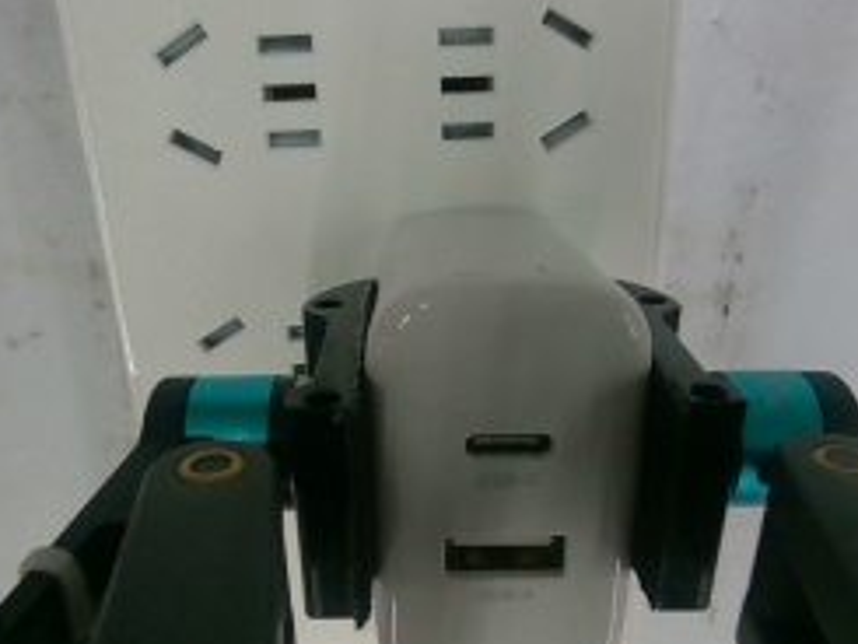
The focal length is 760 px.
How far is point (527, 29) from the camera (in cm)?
10.6
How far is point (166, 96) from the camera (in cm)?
10.7
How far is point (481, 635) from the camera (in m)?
0.07
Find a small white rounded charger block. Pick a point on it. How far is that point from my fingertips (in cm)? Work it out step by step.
Where the fingertips would meet: pixel (483, 432), depth ~ 11.2 cm
Small white rounded charger block: pixel (509, 341), depth ~ 6.7 cm
Forward = object depth - fingertip depth = 6.7 - 11.2 = -4.5 cm
Right of the fingertips ~ -0.1 cm
Down from the fingertips ~ -1.1 cm
Straight-line distance = sqrt(forward**2 + right**2 + down**2) = sqrt((-4.5)**2 + (-0.1)**2 + (-1.1)**2) = 4.6 cm
